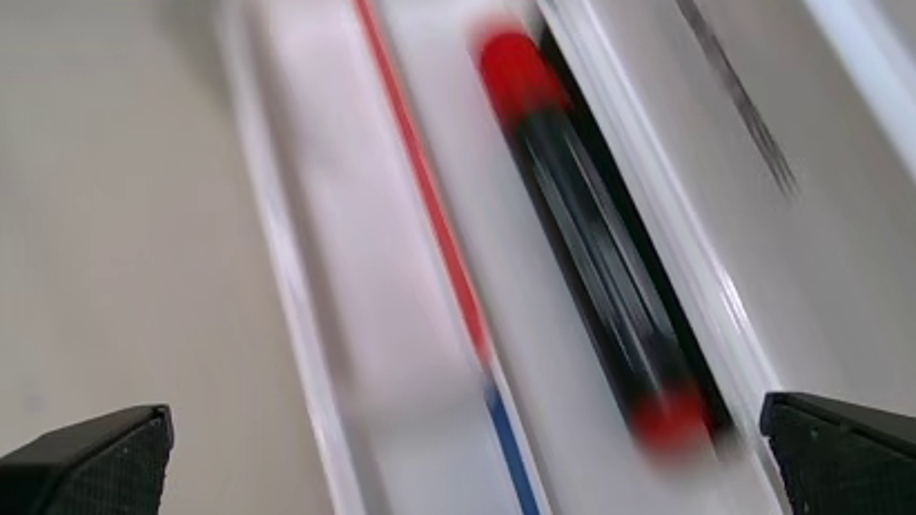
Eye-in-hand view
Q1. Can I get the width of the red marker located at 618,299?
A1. 1.7 centimetres

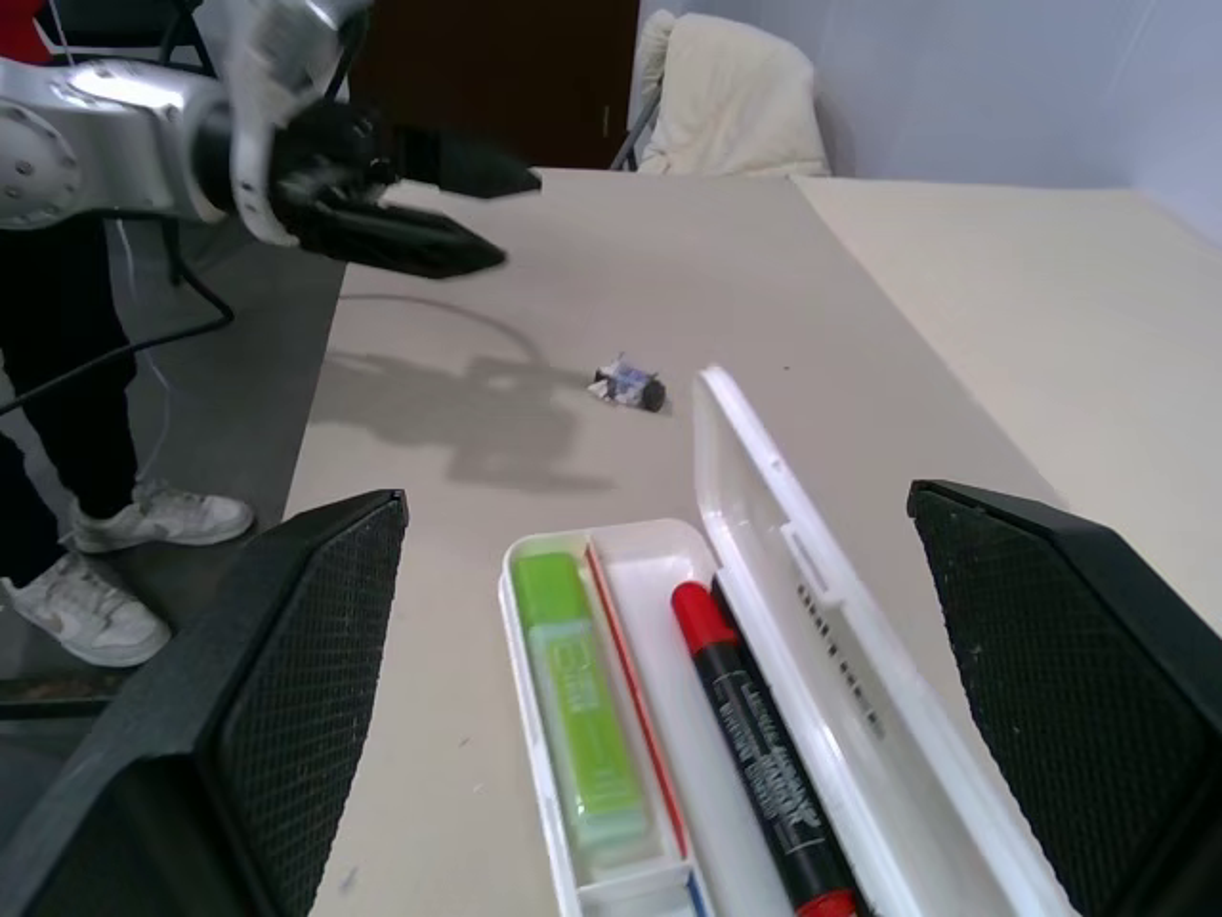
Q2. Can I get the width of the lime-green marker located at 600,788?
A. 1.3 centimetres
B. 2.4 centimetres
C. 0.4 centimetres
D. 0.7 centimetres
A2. B

